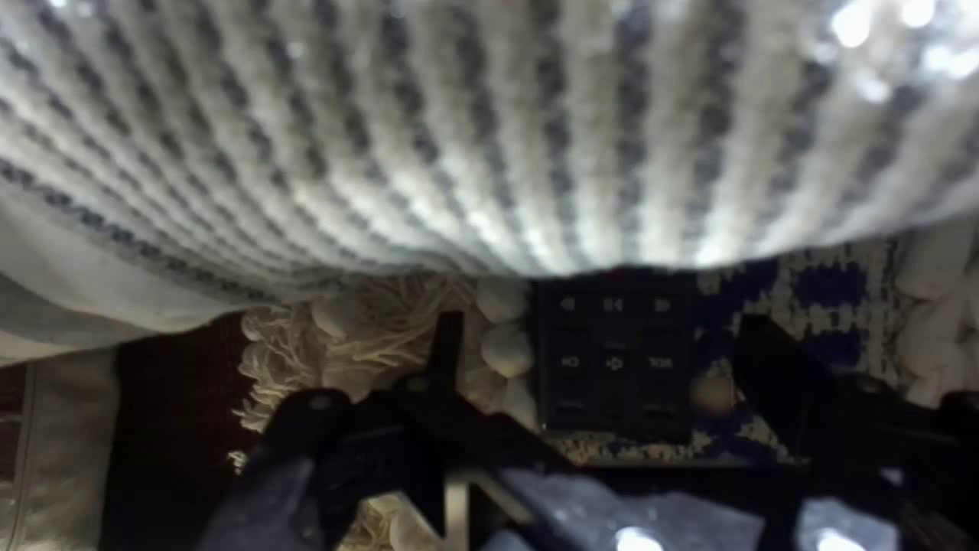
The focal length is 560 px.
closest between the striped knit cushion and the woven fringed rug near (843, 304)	the striped knit cushion
